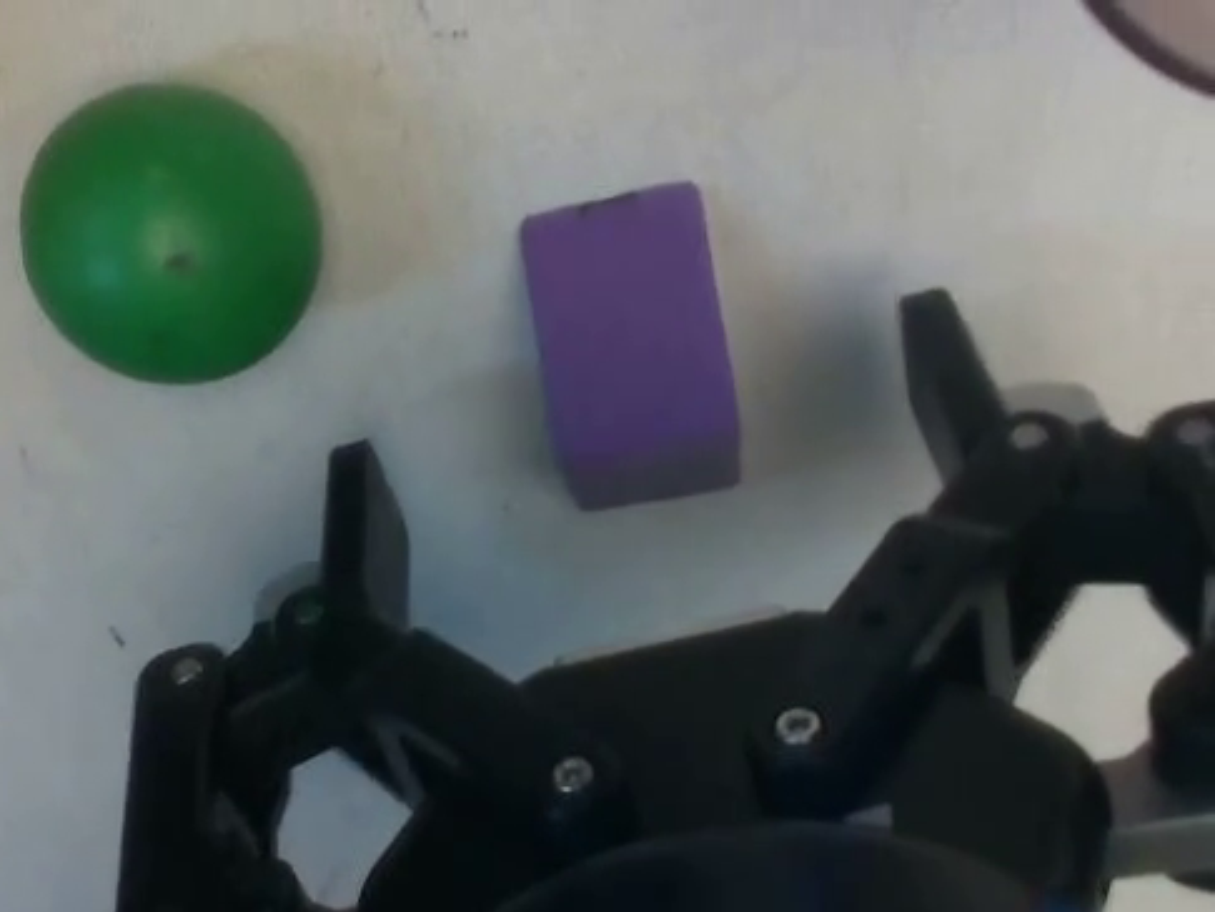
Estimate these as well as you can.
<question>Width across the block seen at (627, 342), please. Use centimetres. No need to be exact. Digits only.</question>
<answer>3</answer>
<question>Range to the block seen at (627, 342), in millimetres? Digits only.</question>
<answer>237</answer>
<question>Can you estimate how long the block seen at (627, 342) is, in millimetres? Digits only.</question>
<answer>51</answer>
